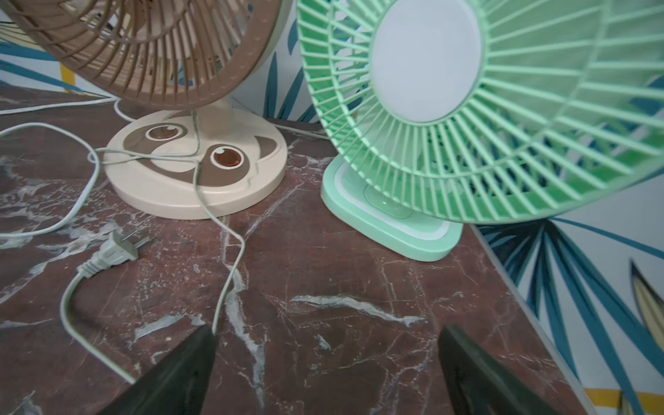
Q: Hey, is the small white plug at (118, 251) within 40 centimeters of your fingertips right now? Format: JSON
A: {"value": true}
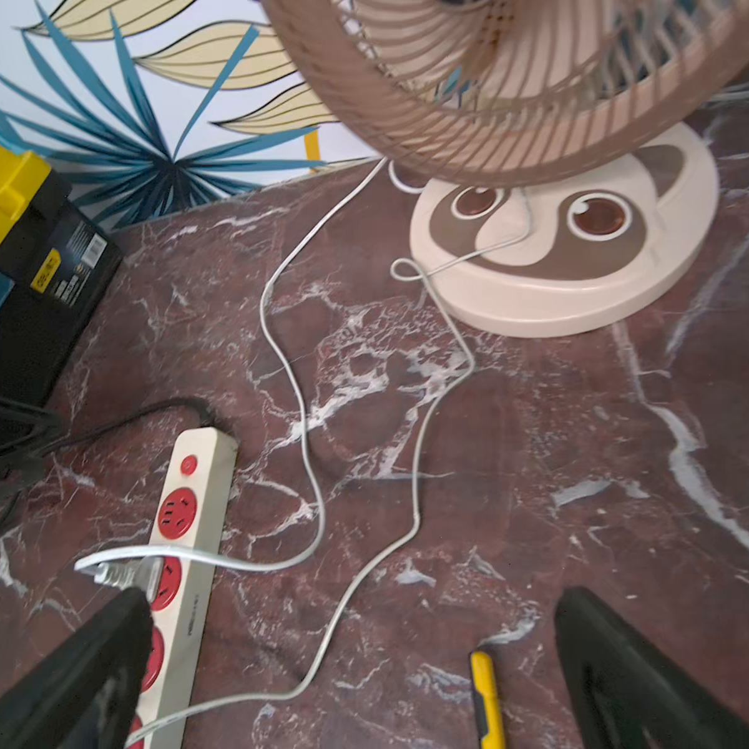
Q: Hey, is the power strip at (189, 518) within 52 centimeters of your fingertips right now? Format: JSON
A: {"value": true}
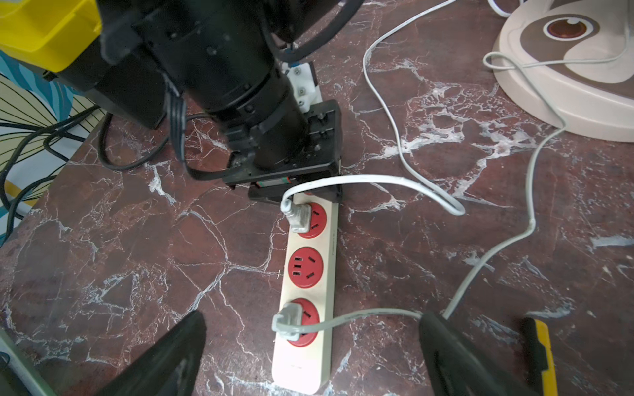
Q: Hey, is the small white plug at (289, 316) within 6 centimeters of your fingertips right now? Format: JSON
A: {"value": false}
